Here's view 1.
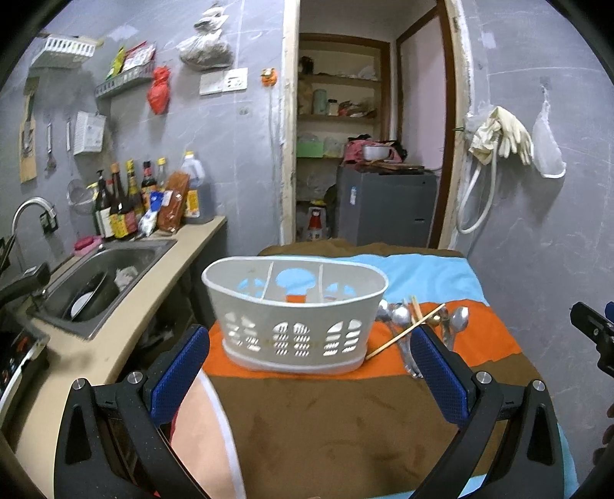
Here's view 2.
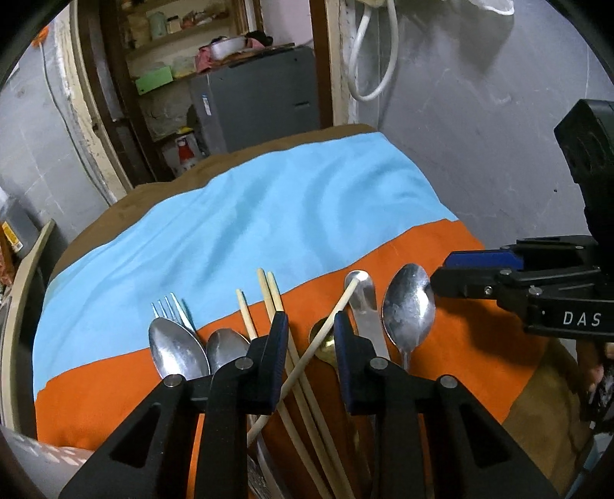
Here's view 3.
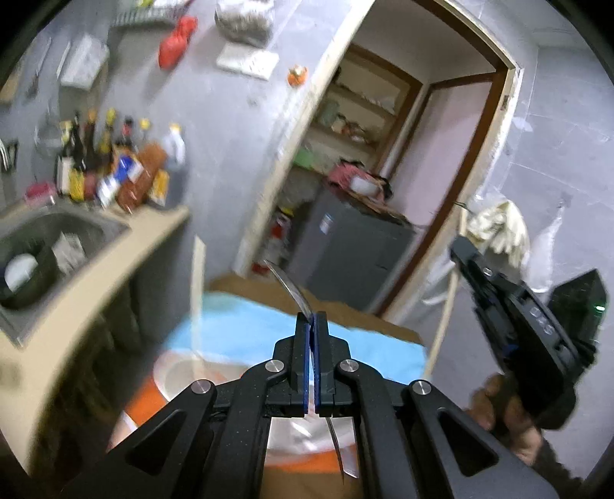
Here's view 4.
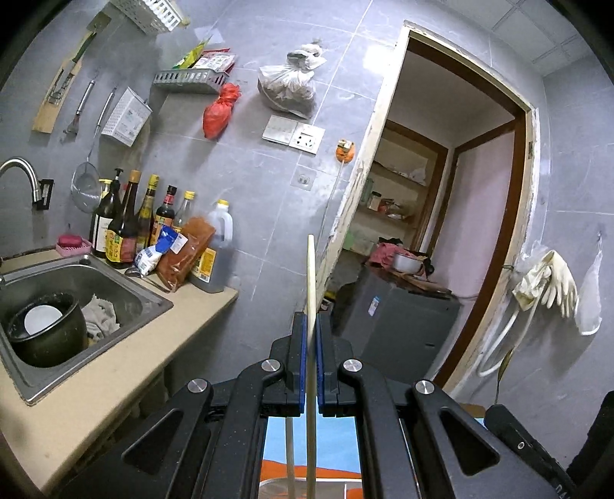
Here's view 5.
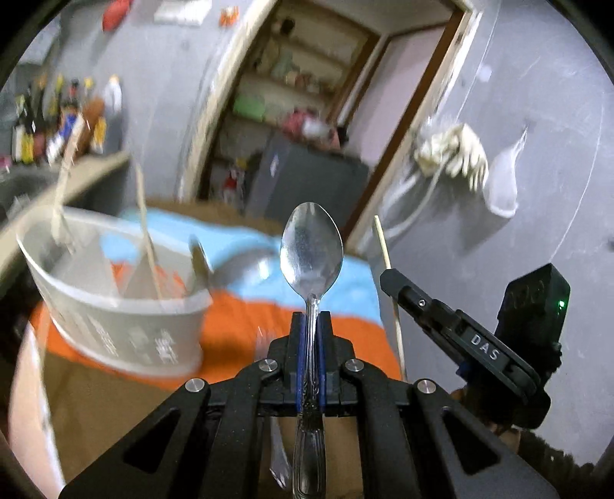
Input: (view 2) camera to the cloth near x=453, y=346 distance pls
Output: Looks like 12.0 centimeters.
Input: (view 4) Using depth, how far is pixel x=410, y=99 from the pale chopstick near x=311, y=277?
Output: Straight line: 220.3 centimeters.
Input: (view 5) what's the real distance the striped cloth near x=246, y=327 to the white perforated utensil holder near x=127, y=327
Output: That's roughly 17.4 centimeters.
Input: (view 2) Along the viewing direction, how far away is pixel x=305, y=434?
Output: It's roughly 9.7 centimeters from the lens.
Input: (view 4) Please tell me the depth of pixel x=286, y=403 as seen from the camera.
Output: Approximately 6.5 centimeters.
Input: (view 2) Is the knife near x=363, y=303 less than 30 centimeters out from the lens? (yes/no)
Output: Yes.
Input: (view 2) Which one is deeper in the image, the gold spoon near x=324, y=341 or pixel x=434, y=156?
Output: Pixel x=434, y=156 is further.
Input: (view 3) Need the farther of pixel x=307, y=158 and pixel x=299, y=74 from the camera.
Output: It would be pixel x=307, y=158.
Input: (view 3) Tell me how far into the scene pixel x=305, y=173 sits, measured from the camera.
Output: 189.5 centimeters from the camera.
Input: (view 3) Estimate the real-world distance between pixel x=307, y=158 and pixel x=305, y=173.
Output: Estimated: 17.6 centimeters.
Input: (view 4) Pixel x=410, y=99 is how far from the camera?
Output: Depth: 157.6 centimeters.
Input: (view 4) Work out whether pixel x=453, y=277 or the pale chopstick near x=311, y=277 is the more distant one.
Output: Pixel x=453, y=277 is farther.
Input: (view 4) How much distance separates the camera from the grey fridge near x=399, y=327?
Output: I'd say 108.7 centimeters.
